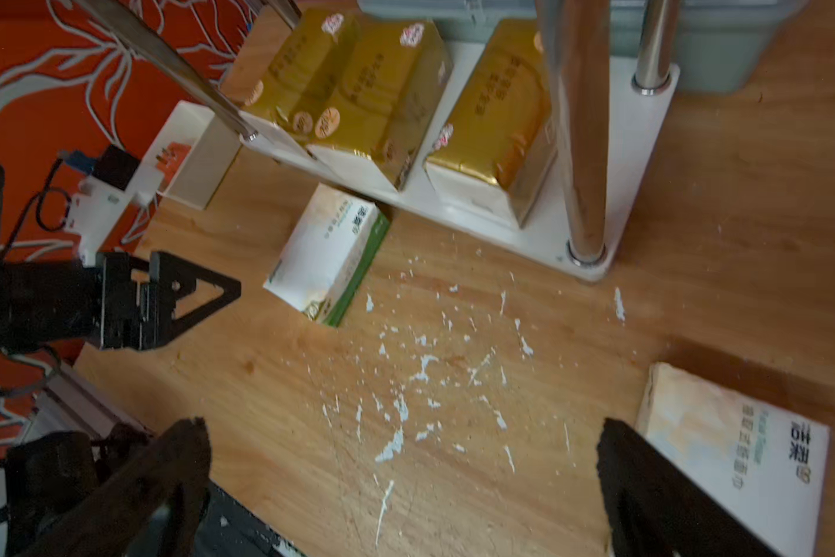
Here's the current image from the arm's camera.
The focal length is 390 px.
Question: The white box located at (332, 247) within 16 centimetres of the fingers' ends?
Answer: no

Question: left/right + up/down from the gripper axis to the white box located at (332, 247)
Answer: left: 8.9 centimetres and down: 13.6 centimetres

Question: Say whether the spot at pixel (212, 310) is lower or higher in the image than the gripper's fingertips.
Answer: higher

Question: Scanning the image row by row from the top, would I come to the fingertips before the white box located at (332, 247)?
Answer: no

